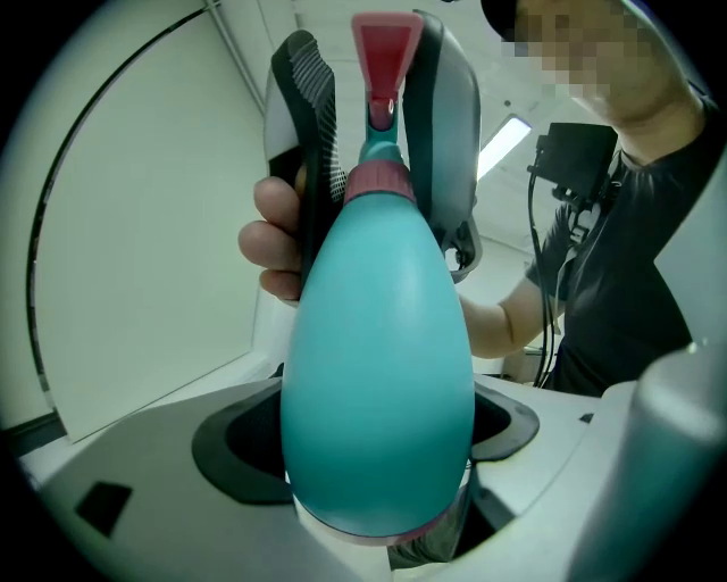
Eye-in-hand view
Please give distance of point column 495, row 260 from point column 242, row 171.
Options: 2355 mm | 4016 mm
4016 mm
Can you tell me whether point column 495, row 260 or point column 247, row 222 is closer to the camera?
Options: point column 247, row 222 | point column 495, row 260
point column 247, row 222
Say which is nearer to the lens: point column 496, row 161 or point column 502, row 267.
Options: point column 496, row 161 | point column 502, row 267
point column 496, row 161
